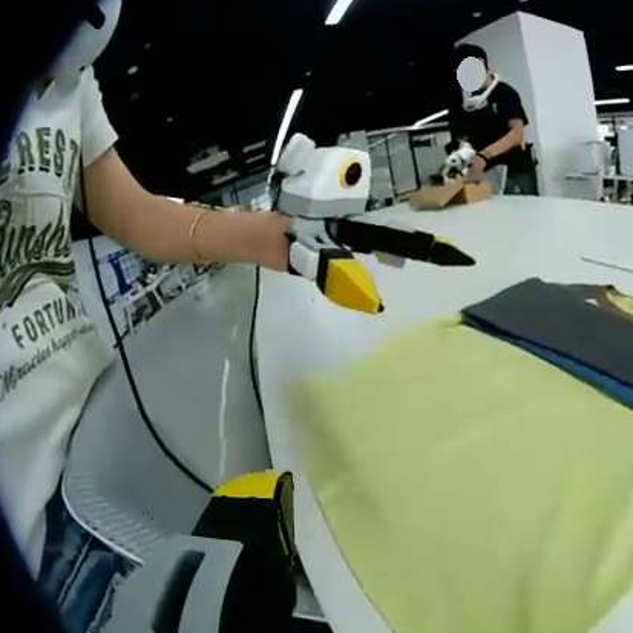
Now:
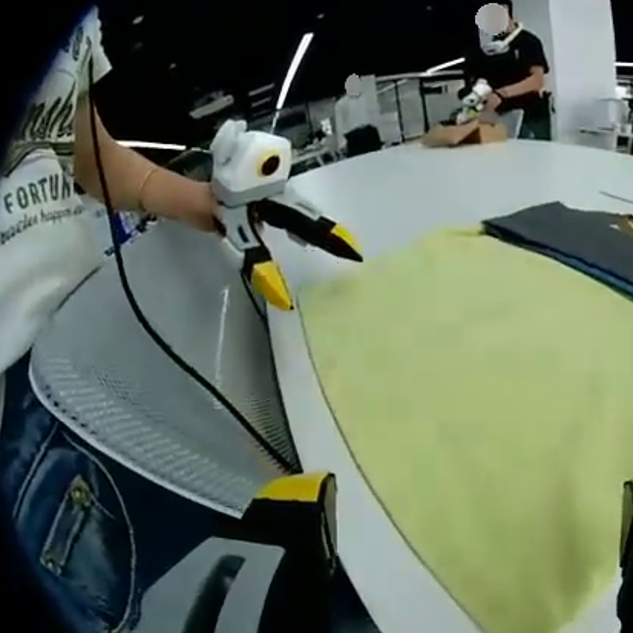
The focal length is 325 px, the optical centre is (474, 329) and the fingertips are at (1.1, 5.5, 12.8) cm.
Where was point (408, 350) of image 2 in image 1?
[388, 462]
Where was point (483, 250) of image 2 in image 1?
[460, 344]
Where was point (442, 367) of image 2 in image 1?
[418, 479]
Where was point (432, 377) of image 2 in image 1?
[410, 490]
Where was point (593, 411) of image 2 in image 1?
[555, 519]
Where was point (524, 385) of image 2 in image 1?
[493, 496]
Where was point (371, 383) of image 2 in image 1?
[357, 496]
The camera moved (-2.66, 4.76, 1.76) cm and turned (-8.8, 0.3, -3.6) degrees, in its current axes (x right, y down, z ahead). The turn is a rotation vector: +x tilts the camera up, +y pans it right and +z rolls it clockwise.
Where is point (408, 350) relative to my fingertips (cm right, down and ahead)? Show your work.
Same point in image 1: (388, 462)
Lens distortion: too large to triangulate
Depth by eye: about 23.4 cm
Right of the camera = (x - centre x) * depth / focal length = (408 - 474) * 23.4 / 325 = -4.8 cm
Down from the camera = (y - centre y) * depth / focal length = (350 - 329) * 23.4 / 325 = 1.5 cm
From the fingertips = (right, down, depth) - fingertips = (-4.8, 1.5, 23.4) - (1.1, 5.5, 12.8) = (-5.9, -4.0, 10.6) cm
Between the fingers? no
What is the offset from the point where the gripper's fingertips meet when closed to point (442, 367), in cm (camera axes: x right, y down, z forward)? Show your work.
Same point in image 1: (418, 479)
Lens distortion: too large to triangulate
Depth by eye: about 21.8 cm
Right of the camera = (x - centre x) * depth / focal length = (442 - 474) * 21.8 / 325 = -2.1 cm
Down from the camera = (y - centre y) * depth / focal length = (367 - 329) * 21.8 / 325 = 2.5 cm
From the fingertips = (right, down, depth) - fingertips = (-2.1, 2.5, 21.8) - (1.1, 5.5, 12.8) = (-3.2, -3.0, 9.0) cm
Between the fingers? no
